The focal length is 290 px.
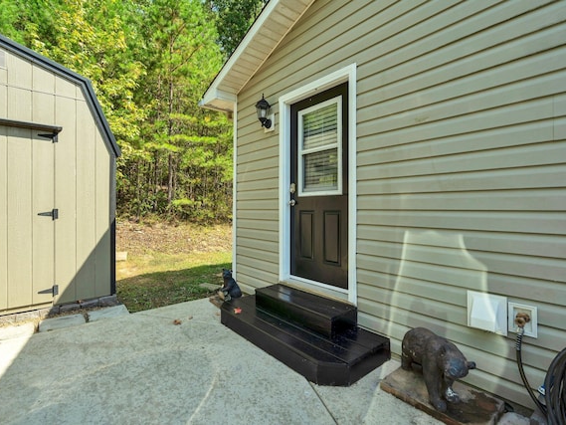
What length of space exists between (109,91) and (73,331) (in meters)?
6.85

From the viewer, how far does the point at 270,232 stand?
3.38 metres

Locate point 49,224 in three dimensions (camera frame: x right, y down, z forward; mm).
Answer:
(-2476, 127, 2964)

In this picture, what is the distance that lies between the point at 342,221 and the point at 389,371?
1224 mm

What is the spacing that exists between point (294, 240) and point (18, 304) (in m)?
2.88

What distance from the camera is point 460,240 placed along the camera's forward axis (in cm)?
189

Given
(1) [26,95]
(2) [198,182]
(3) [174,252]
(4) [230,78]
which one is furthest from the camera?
(2) [198,182]

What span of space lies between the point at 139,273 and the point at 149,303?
5.70 ft

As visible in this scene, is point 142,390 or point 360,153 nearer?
point 142,390

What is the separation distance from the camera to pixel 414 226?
2.10 m

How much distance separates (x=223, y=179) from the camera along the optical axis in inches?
381

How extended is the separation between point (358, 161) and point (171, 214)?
776 centimetres

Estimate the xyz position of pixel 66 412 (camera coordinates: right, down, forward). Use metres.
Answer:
(-1.21, 1.12, 1.57)

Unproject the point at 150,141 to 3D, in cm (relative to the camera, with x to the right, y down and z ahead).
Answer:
(-400, -213, 856)

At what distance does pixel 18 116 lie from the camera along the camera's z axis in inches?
109

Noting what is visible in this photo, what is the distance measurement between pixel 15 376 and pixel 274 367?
1768 millimetres

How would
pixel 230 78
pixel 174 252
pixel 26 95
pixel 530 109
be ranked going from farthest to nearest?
1. pixel 174 252
2. pixel 230 78
3. pixel 26 95
4. pixel 530 109

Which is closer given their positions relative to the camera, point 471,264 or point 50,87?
point 471,264

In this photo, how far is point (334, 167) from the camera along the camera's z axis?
2.79m

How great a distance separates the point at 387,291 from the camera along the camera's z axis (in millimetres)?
2233

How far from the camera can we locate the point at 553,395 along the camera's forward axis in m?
1.46

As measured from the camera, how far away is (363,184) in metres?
2.41

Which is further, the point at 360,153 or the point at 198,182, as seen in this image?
the point at 198,182
